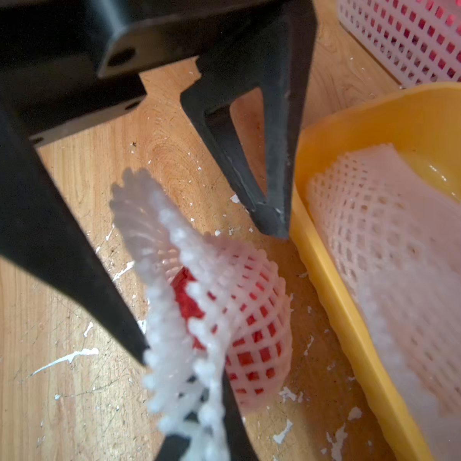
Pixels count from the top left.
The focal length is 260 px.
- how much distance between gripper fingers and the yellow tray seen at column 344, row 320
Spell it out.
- Eighty millimetres
